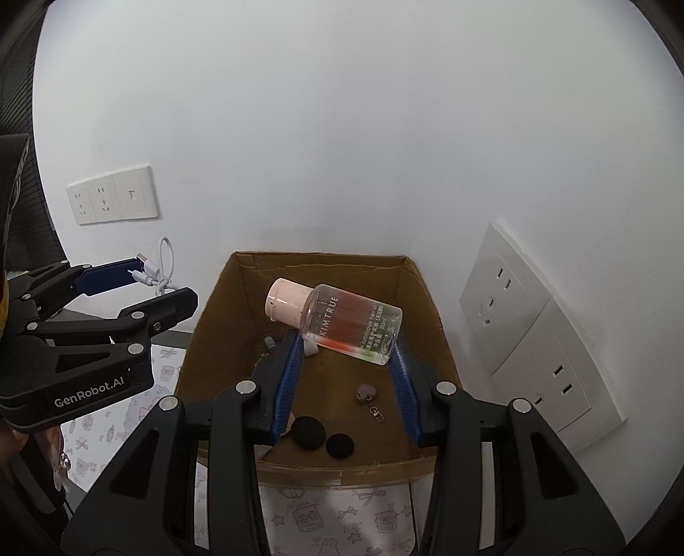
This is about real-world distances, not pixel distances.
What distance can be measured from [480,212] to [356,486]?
375 millimetres

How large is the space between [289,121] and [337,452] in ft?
1.48

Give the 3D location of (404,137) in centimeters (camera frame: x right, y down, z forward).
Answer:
(7.4, -16.2, 27.2)

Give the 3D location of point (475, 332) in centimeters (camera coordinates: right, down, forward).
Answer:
(11.3, 4.8, 19.7)

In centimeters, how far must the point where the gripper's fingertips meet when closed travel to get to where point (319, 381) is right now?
34.3

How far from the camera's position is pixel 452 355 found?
0.25 meters

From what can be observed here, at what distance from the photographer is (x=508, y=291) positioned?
15.7 centimetres

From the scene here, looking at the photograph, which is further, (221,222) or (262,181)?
(221,222)

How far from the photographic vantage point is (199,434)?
61 mm

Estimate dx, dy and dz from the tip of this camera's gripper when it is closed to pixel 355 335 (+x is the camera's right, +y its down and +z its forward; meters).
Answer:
(0.005, -0.011, -0.021)

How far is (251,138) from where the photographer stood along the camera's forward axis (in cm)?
26.9

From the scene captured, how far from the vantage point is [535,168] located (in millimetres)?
126

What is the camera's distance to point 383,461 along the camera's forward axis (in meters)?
0.32

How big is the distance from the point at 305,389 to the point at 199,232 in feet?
1.02

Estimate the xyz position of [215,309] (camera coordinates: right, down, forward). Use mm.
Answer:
(-160, 43, 303)

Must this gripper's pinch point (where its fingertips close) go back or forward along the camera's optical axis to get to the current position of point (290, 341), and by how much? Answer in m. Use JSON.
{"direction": "back", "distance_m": 0.024}

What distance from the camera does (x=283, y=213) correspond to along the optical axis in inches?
13.15

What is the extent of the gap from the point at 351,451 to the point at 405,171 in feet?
1.32

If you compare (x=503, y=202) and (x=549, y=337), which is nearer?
(x=549, y=337)

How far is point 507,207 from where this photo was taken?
0.16 meters

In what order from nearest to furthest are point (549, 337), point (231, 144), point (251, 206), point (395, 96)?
1. point (549, 337)
2. point (395, 96)
3. point (231, 144)
4. point (251, 206)

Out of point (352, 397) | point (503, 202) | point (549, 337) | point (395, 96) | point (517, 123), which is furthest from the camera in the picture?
point (352, 397)

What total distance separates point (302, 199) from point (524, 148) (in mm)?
259

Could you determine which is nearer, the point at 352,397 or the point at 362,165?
the point at 362,165

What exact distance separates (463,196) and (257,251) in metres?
0.28

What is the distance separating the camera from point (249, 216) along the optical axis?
335mm

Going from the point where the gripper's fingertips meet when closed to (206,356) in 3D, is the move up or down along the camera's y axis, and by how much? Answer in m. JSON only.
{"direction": "down", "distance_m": 0.059}
